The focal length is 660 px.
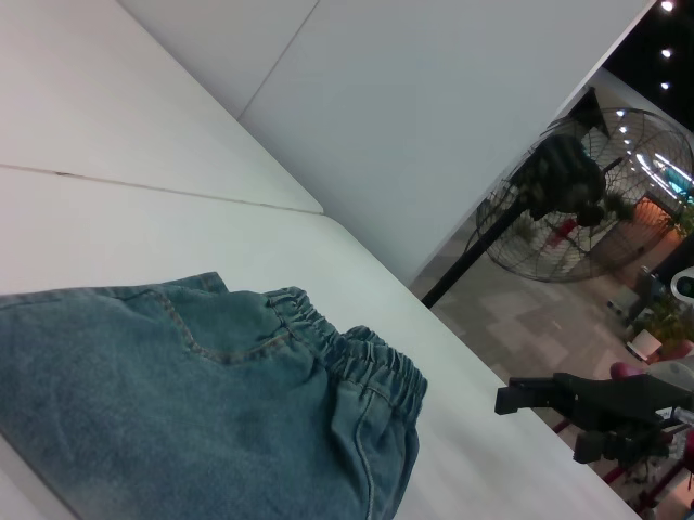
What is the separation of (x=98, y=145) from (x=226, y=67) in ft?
1.612

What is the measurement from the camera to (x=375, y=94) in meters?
0.955

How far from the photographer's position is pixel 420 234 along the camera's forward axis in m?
0.943

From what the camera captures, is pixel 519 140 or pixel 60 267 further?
pixel 519 140

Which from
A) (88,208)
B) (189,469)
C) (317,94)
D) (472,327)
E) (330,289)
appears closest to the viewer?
(189,469)

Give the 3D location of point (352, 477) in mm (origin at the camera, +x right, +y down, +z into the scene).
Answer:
(9, 134, 418)

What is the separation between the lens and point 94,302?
407 mm

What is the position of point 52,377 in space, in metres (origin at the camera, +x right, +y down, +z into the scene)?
(-0.145, 0.057, 0.337)

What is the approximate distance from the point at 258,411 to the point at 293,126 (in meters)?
0.670

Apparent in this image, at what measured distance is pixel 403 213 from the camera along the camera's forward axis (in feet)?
3.119

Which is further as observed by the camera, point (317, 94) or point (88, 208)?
point (317, 94)

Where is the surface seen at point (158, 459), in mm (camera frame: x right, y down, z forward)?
(-91, 98, 335)

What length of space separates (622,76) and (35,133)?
4267 millimetres

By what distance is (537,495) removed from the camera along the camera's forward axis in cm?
62.3

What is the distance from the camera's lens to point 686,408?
1.676ft

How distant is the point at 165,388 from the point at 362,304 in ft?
1.206

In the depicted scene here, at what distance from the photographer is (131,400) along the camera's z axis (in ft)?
1.173

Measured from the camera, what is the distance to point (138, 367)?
0.382m

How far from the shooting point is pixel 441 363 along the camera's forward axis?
74.2 cm

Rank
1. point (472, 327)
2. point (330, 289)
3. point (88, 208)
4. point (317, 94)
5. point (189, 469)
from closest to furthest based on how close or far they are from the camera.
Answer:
point (189, 469), point (88, 208), point (330, 289), point (317, 94), point (472, 327)

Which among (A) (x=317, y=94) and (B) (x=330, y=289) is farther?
(A) (x=317, y=94)

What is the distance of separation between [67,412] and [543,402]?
391 millimetres

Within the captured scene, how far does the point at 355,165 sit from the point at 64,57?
41.2 centimetres
